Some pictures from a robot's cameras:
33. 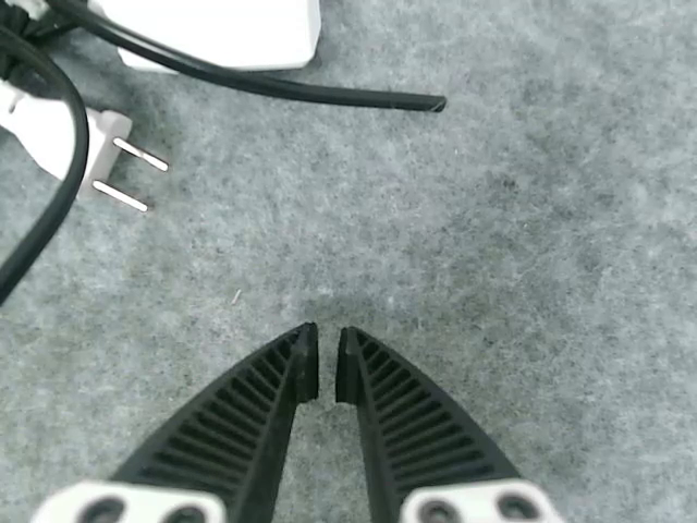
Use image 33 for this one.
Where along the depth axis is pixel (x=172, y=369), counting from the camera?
13.6 cm
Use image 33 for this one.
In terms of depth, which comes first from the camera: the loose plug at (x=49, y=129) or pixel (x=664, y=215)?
The loose plug at (x=49, y=129)
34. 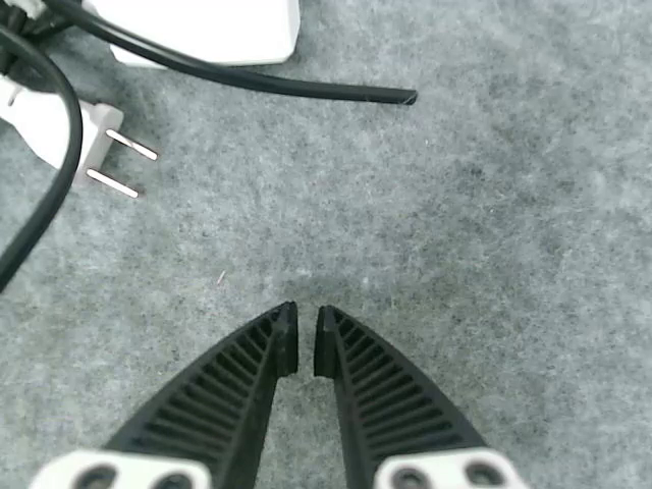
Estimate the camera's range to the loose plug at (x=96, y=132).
13.2 cm
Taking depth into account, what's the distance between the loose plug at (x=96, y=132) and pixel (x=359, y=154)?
7.7 cm
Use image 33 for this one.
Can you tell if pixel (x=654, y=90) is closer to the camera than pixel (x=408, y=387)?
No
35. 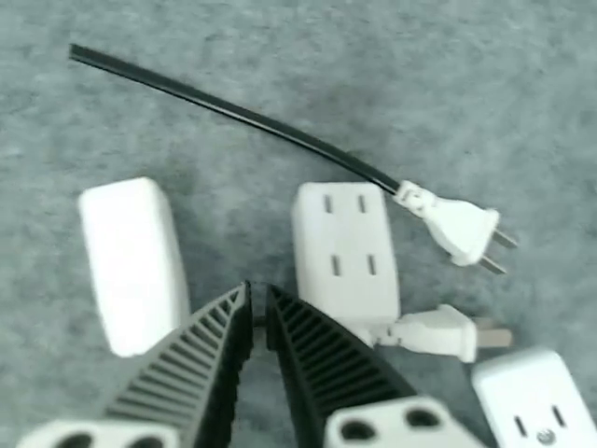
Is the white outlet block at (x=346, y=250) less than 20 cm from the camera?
Yes
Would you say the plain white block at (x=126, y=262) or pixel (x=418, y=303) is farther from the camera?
Pixel (x=418, y=303)
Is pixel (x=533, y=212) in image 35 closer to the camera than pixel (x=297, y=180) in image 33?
No
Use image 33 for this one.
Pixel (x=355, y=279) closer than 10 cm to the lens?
No
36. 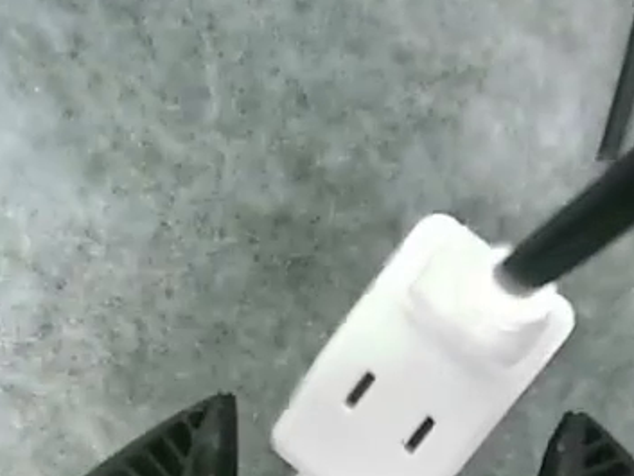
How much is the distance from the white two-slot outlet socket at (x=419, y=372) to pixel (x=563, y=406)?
4.1 cm
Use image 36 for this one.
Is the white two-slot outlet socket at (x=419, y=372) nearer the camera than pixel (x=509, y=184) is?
Yes
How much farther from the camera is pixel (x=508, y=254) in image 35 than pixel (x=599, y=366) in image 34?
3.6 cm
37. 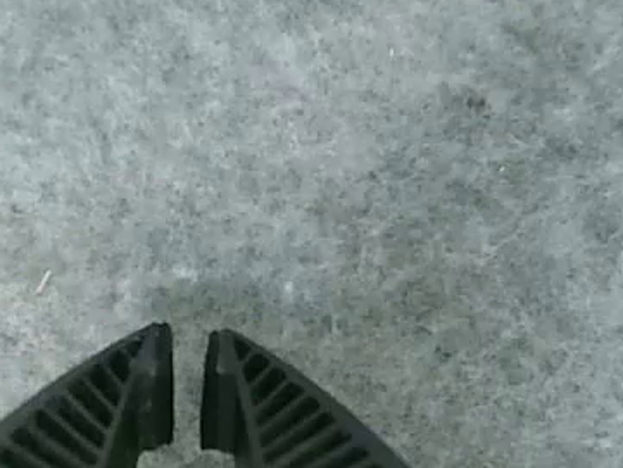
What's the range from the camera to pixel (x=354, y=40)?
14.8 cm
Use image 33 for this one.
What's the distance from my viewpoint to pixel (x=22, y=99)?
12.5 cm
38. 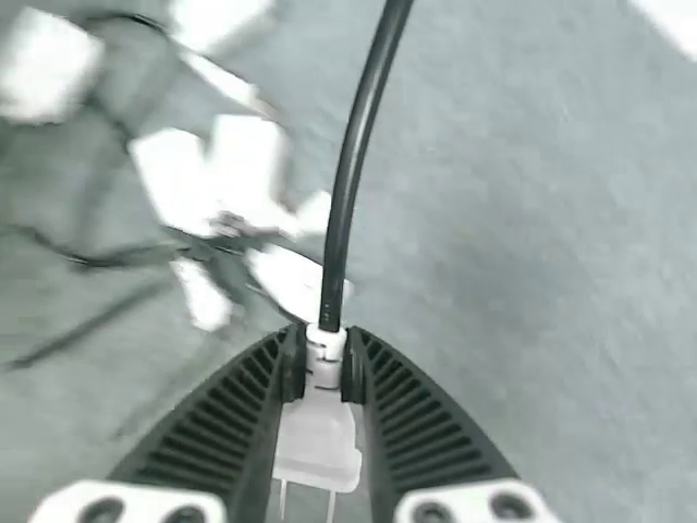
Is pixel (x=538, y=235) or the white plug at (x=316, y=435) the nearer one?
The white plug at (x=316, y=435)
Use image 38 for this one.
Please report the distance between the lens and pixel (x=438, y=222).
33.1 cm
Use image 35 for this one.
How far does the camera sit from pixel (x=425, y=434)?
7.1 cm
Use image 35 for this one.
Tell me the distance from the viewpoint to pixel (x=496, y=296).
17.7 cm
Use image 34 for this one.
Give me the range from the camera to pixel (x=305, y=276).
14.0 cm
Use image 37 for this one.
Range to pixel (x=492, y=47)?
15.2 cm
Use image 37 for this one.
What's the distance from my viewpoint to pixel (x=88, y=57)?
13.9 cm
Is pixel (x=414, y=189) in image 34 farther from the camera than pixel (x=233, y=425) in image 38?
Yes
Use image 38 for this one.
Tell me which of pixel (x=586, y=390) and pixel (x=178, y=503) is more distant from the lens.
Pixel (x=586, y=390)
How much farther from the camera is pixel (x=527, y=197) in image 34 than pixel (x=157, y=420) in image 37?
3.4 cm
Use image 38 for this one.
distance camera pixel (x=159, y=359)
28.5 cm
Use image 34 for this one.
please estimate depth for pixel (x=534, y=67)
15.2 cm
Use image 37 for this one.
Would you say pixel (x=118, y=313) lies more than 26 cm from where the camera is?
No
